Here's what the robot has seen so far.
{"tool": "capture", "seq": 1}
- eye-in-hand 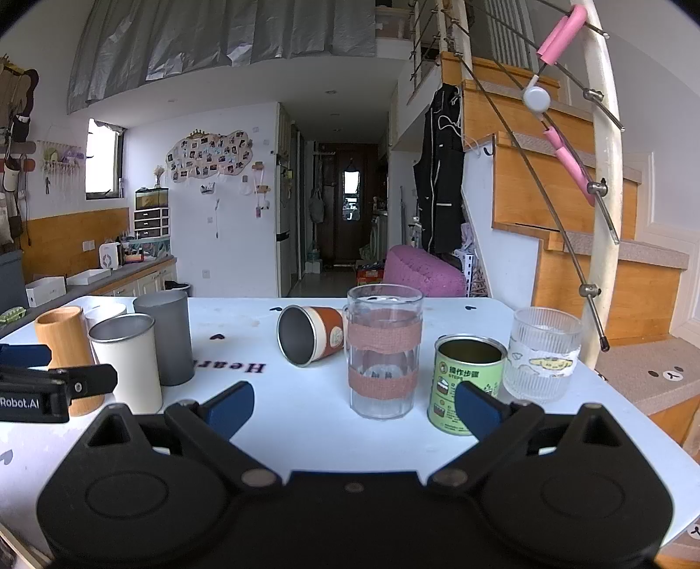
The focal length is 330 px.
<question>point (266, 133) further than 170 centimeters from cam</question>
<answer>yes</answer>
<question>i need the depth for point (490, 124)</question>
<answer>88.9 centimeters</answer>
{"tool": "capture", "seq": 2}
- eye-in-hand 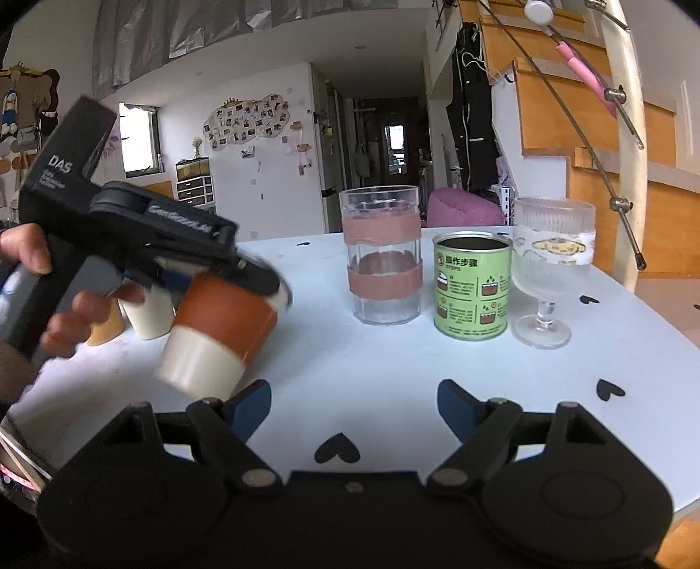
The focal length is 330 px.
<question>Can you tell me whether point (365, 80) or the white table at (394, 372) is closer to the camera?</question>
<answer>the white table at (394, 372)</answer>
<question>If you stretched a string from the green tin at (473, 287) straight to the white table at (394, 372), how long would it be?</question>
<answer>9.5 centimeters</answer>
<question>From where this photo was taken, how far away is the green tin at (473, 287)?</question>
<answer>25.6 centimeters</answer>
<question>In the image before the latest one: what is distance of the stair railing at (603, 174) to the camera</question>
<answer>38.7 centimeters</answer>
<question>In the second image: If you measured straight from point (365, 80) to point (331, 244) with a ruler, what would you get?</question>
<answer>359.7 centimeters</answer>
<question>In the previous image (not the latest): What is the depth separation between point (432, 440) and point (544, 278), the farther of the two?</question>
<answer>27.8 centimeters</answer>
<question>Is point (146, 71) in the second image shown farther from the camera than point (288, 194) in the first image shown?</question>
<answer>no</answer>
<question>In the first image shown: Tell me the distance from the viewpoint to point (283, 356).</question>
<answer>46.8 centimeters</answer>
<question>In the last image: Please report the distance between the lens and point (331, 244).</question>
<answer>64.8 centimeters</answer>
